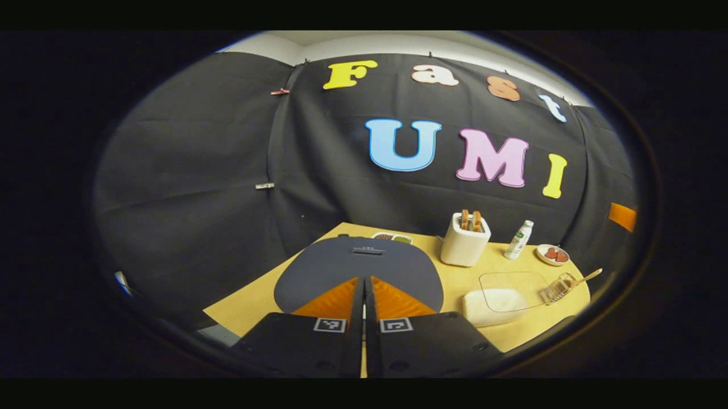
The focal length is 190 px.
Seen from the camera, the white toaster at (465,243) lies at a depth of fifty centimetres.
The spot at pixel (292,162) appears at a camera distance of eighty-nine centimetres.
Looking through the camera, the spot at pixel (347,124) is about seventy-six centimetres away.
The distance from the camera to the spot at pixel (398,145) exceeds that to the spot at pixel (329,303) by sixty-five centimetres.
